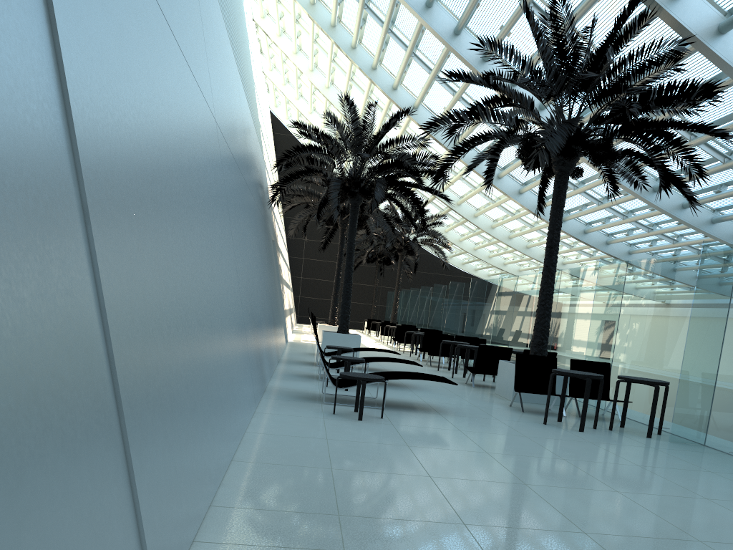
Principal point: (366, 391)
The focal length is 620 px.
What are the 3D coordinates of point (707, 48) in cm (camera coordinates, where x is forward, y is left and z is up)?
(1049, -573, 576)

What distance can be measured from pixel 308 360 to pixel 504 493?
10.2 meters

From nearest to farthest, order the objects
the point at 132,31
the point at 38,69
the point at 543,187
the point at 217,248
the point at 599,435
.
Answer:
1. the point at 38,69
2. the point at 132,31
3. the point at 217,248
4. the point at 599,435
5. the point at 543,187

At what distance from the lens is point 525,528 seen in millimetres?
4106

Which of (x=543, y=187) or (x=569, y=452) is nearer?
(x=569, y=452)

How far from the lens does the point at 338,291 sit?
73.4ft

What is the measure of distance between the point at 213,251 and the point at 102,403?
3498 millimetres

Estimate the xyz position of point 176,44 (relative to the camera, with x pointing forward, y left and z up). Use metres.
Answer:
(4.82, 1.47, 2.68)

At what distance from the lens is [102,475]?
2.13 meters

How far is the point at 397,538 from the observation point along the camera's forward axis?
3668 millimetres

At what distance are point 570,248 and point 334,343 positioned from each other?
1452 cm

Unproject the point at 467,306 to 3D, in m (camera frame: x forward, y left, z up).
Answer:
(21.36, -3.44, 2.88)

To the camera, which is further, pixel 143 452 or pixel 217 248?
pixel 217 248

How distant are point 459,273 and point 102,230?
4047 centimetres

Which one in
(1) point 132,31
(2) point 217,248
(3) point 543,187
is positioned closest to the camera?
(1) point 132,31

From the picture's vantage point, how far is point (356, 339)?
16285 mm

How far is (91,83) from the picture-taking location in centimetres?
250

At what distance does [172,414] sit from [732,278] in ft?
25.3

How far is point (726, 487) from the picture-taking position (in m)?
5.98

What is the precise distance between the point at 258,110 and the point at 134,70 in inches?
716

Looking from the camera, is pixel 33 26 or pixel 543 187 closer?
pixel 33 26

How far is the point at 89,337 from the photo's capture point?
217 centimetres

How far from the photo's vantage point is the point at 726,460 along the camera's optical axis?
24.5ft
